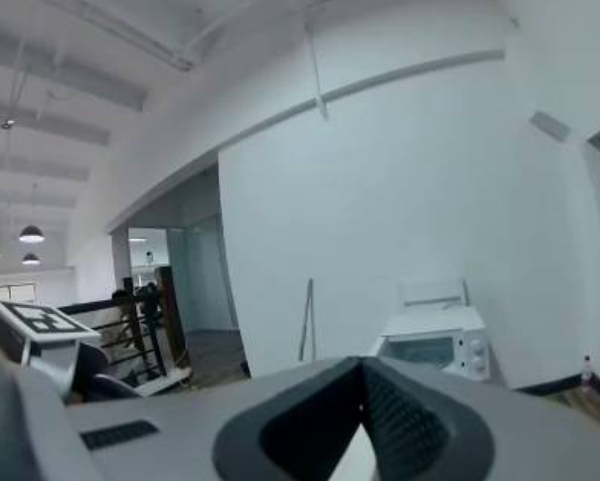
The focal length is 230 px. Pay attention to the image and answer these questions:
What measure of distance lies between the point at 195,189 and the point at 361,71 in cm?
385.8

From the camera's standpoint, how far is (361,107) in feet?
4.268

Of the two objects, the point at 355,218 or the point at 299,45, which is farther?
the point at 299,45

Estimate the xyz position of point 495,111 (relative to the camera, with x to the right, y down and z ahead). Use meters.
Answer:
(1.023, -0.739, 0.873)

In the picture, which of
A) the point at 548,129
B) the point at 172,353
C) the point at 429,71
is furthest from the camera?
the point at 172,353

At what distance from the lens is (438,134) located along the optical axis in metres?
1.055

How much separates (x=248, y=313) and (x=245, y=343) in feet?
0.895

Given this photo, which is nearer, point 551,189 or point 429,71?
point 551,189

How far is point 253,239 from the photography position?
5.741ft

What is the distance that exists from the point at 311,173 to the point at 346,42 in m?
0.987

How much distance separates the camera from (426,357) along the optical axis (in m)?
0.931

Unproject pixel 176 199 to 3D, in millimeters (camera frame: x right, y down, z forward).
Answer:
(-2473, -785, 4576)

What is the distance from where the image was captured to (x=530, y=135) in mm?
772

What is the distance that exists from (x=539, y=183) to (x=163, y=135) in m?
3.384

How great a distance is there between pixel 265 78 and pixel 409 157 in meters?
1.316

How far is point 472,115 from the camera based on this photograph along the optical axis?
3.106 feet

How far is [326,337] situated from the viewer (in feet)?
4.694

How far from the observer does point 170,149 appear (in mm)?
2343

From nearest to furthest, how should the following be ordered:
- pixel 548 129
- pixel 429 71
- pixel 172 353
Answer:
pixel 548 129 → pixel 429 71 → pixel 172 353

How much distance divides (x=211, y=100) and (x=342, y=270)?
1.946 metres

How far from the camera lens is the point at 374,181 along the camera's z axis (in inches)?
49.60

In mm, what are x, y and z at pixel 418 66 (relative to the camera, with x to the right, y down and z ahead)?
(649, -1067, 1070)

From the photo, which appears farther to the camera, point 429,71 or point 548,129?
point 429,71
